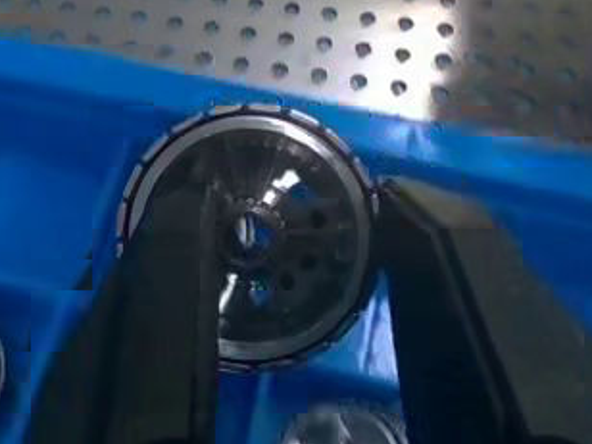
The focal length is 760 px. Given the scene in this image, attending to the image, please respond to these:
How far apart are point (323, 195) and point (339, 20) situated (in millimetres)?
205

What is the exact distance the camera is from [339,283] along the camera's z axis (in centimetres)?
10.5

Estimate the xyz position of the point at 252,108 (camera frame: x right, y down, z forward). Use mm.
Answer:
(-6, -17, 111)

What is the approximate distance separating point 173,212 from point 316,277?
0.089 feet

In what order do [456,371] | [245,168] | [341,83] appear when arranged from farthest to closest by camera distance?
[341,83], [245,168], [456,371]

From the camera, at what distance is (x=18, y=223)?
224 mm

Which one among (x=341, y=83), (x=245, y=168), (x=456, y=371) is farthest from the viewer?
(x=341, y=83)

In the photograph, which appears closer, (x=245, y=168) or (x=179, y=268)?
(x=179, y=268)

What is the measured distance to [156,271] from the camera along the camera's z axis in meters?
0.07

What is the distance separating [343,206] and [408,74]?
191 mm

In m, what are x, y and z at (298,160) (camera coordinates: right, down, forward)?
(0.000, -0.009, 0.107)

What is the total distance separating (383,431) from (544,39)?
0.578ft

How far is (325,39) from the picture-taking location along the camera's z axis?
29.3cm

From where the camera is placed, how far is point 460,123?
0.28 metres

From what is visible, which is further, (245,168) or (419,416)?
(245,168)

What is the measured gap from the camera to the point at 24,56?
0.20 m

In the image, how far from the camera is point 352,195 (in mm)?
106

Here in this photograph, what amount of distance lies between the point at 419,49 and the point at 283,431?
160 mm

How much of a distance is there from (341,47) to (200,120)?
0.19m

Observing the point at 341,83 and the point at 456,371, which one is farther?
the point at 341,83

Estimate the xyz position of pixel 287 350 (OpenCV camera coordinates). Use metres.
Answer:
(-0.001, 0.018, 0.108)

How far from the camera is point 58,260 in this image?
0.22 m

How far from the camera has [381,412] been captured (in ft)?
0.66
